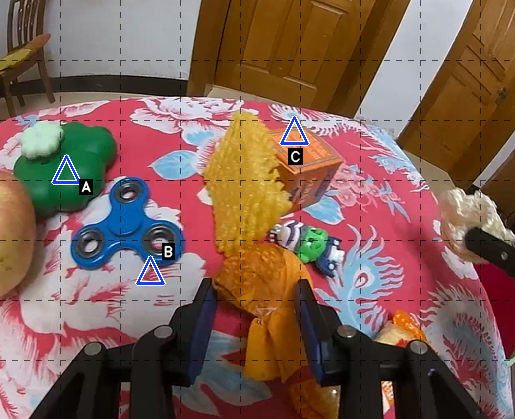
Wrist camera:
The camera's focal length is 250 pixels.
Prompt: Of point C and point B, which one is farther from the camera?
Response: point C

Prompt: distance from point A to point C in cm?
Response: approximately 16.4 cm

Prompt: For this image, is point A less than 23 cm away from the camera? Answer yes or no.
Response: yes

